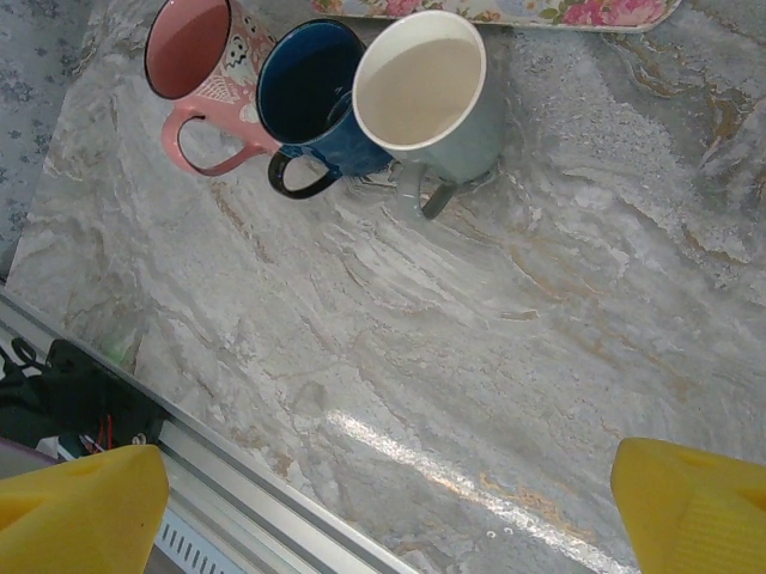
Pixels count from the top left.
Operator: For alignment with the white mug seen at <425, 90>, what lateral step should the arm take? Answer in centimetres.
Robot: Right 2.6 cm
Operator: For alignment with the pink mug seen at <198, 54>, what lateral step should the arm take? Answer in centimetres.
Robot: Left 14.9 cm
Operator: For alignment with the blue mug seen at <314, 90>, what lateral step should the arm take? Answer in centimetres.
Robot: Left 5.6 cm
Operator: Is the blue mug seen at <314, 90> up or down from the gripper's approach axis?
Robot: Up
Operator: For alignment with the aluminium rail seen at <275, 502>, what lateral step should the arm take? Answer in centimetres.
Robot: Left 9.2 cm
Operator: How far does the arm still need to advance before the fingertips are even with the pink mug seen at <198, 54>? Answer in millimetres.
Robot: ~348 mm
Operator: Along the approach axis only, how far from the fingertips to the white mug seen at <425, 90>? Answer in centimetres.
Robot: ~25.1 cm
